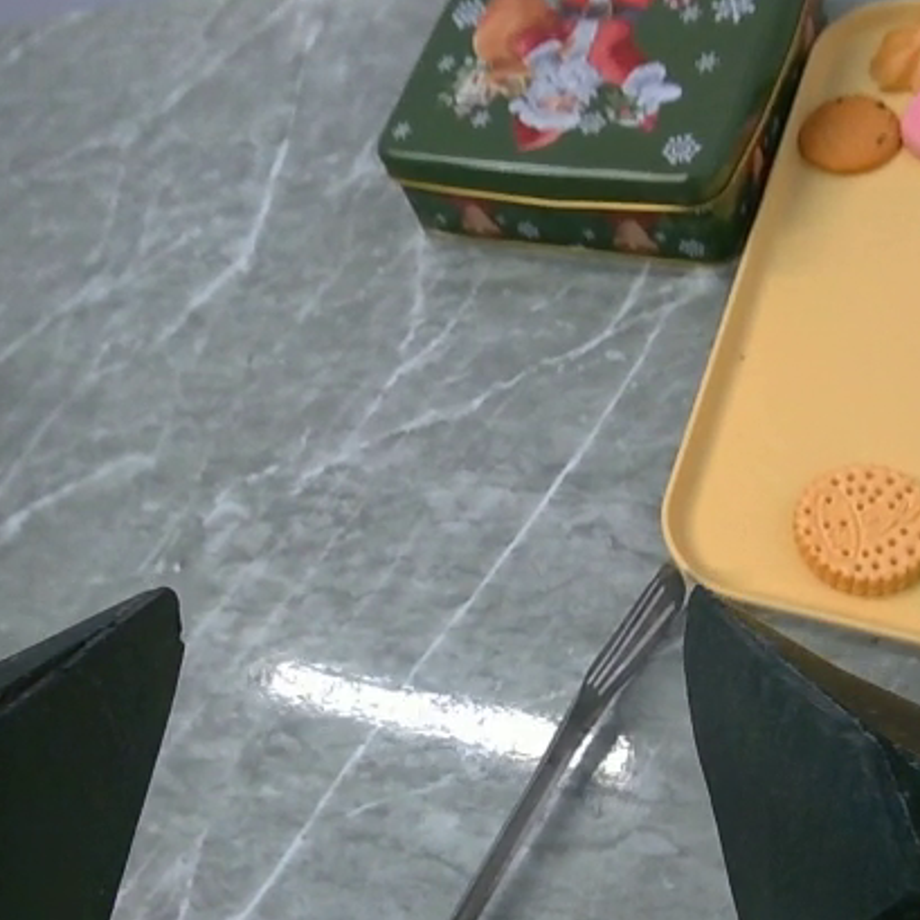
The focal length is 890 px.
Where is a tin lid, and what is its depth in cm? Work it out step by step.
Location: (572, 88)
Edges: (406, 89), (774, 89)
Apparent span = 774 − 406 = 368 px
Physical span ≈ 17.2 cm
Distance = focal length × physical span ÷ apparent span = 890 × 17.2 ÷ 368 = 41.6 cm
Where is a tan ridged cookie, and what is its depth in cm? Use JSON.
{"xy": [862, 522], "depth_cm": 31.3}
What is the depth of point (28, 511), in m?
0.48
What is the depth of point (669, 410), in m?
0.38
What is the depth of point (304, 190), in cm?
52.1
